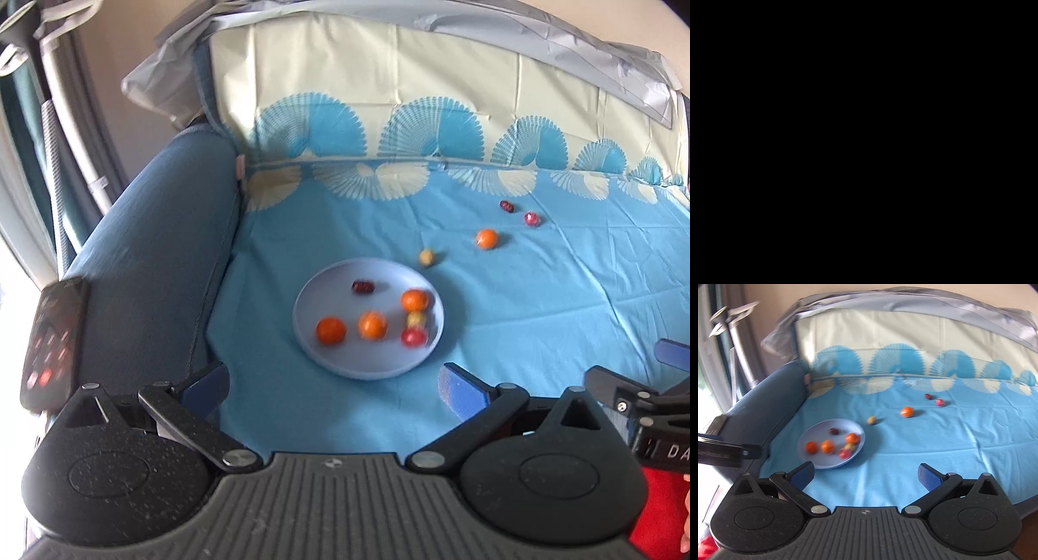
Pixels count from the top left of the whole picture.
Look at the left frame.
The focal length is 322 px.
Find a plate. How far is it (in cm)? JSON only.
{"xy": [337, 366], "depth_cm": 37.7}
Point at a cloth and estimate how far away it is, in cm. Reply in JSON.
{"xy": [517, 327], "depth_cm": 40.3}
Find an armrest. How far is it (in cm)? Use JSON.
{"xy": [151, 259], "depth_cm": 34.0}
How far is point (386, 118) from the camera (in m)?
0.636
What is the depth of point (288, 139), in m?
0.649
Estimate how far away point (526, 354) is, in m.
0.371
